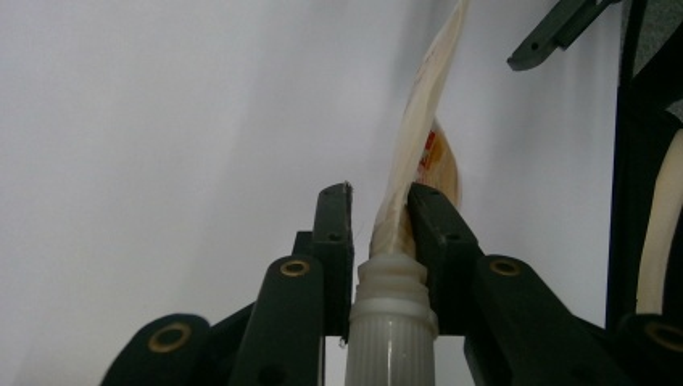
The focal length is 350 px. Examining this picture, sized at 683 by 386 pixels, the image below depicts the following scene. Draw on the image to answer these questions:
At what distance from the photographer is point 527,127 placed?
0.774 ft

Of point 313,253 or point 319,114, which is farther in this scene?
point 319,114

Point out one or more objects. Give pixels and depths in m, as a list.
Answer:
- white ribbed cap (390,330): 0.071 m

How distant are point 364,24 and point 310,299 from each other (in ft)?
0.82

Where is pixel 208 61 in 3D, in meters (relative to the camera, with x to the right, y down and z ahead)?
(-0.100, -0.099, 0.262)

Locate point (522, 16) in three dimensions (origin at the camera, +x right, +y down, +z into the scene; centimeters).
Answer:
(13.5, -13.2, 25.8)

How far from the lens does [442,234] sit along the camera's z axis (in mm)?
80

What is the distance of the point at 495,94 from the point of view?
0.24 metres

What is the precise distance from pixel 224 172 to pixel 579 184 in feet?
0.77

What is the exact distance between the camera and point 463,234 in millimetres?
80

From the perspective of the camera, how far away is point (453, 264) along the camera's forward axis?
7.8 centimetres

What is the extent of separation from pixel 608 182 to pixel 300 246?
0.23 meters

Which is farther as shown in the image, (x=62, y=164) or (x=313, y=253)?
(x=62, y=164)

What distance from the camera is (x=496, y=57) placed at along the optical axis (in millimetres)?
251

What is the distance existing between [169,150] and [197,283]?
95 mm

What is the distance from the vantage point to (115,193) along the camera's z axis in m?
0.24

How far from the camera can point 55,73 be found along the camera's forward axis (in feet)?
0.87

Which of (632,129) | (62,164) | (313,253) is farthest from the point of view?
(632,129)
